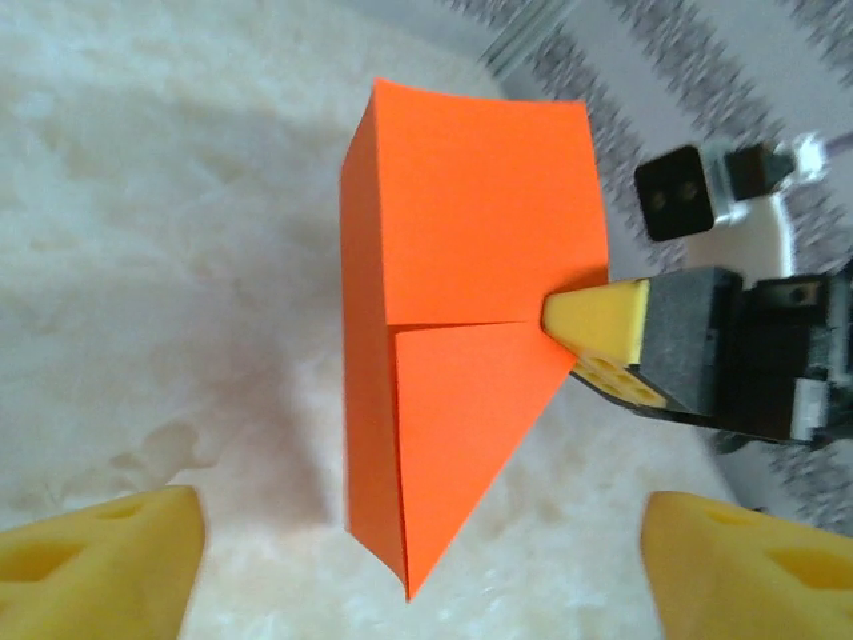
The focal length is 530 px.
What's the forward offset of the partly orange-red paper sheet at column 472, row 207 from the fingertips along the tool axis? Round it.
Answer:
14 centimeters
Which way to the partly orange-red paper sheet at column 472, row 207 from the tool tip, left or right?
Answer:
right
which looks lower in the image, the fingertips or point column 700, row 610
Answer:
point column 700, row 610
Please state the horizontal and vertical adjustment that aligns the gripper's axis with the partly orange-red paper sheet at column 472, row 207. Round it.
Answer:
2 centimeters right and 2 centimeters up
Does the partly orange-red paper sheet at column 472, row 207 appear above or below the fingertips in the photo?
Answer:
above
